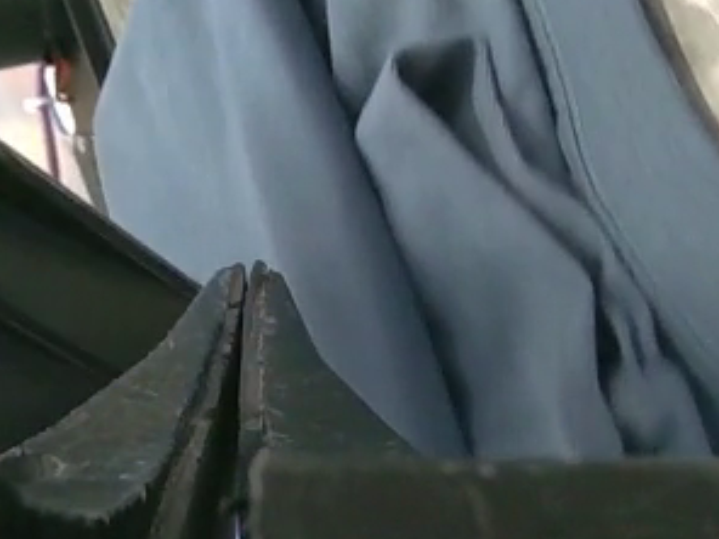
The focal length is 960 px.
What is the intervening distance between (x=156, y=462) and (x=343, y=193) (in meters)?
0.142

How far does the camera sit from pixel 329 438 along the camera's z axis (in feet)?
0.274

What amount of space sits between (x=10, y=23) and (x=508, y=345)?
0.358m

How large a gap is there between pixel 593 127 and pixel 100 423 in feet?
0.381

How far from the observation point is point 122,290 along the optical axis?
175 mm

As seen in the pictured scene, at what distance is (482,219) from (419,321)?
34 mm

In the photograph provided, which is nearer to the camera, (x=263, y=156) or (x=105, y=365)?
(x=105, y=365)

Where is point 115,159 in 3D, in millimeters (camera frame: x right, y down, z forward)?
(-84, -38, 323)

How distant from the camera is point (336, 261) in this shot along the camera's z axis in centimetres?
21.6

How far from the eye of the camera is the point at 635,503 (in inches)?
1.35

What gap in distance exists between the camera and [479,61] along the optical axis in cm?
18.8

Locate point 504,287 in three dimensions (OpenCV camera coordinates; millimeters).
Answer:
(28, 3, 193)

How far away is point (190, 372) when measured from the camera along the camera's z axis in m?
0.100

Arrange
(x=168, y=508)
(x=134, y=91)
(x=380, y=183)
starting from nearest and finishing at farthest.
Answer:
(x=168, y=508) → (x=380, y=183) → (x=134, y=91)

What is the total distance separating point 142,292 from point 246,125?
6.5 cm

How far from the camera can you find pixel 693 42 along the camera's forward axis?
0.499 feet

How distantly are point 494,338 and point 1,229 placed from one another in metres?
0.099

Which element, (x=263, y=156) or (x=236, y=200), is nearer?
(x=263, y=156)

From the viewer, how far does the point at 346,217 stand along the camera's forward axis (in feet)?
0.703

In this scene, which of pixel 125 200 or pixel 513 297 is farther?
pixel 125 200

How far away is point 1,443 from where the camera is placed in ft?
0.522

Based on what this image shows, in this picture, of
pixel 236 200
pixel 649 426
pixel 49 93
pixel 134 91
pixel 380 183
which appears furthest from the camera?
pixel 49 93

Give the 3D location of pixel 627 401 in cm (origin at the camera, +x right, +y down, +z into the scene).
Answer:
(4.6, 2.2, 17.2)
